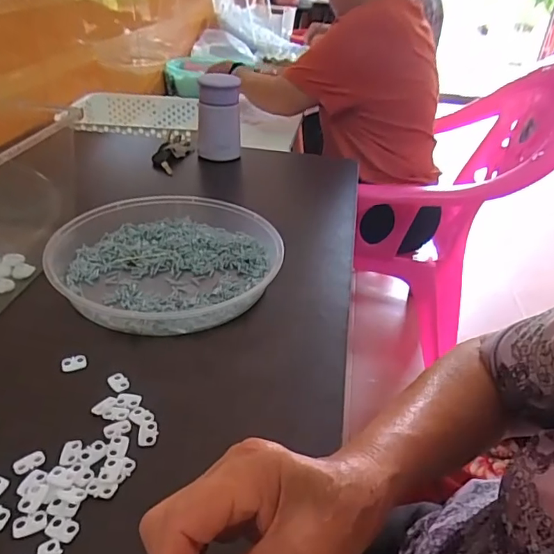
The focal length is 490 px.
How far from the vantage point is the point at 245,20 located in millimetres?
2159

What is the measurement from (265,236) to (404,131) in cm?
80.3

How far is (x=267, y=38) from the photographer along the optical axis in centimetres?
211.0

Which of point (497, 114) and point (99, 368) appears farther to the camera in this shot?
point (497, 114)

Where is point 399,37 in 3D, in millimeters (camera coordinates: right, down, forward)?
(285, -559, 1139)

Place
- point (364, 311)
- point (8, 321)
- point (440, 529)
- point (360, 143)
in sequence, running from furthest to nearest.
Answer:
point (364, 311) → point (360, 143) → point (8, 321) → point (440, 529)

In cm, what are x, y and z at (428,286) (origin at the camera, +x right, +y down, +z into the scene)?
(41.5, 2.6, 134.0)

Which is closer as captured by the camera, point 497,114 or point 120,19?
point 497,114

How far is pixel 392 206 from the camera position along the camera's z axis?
109.7 centimetres

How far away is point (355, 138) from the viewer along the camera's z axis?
1211 millimetres

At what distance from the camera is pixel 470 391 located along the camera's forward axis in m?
0.343

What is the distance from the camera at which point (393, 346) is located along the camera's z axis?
165.3 cm

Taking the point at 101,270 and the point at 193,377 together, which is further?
the point at 101,270

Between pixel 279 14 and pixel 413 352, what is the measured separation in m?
1.892

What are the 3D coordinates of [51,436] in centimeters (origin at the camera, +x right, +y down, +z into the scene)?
(-15.9, 11.2, 34.4)

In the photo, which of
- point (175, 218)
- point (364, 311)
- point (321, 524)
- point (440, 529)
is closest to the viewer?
point (321, 524)

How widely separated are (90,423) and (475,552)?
0.911ft

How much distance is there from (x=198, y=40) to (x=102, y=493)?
181.6 cm

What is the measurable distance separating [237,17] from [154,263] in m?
1.981

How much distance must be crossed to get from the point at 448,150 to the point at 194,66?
33.59 inches

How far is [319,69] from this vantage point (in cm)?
112.9

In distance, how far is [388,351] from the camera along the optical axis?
5.365 feet

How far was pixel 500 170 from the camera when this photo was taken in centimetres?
133.4
